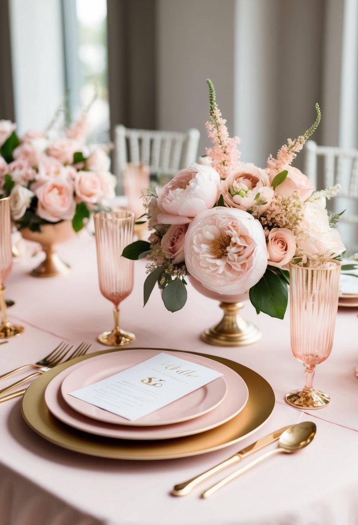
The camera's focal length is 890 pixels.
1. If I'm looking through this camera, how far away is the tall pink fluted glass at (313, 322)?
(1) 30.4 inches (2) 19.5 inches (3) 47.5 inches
(3) 47.5 inches
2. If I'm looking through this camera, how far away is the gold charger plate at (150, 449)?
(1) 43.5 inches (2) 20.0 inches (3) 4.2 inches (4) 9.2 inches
(1) 43.5 inches
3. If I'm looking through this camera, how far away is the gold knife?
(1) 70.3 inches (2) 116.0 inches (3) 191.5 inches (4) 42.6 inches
(4) 42.6 inches
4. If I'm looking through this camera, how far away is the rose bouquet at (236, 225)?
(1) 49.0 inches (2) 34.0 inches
(1) 49.0 inches
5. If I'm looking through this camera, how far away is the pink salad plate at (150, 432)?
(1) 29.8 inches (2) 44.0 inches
(2) 44.0 inches
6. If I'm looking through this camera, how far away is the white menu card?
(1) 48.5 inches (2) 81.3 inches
(1) 48.5 inches
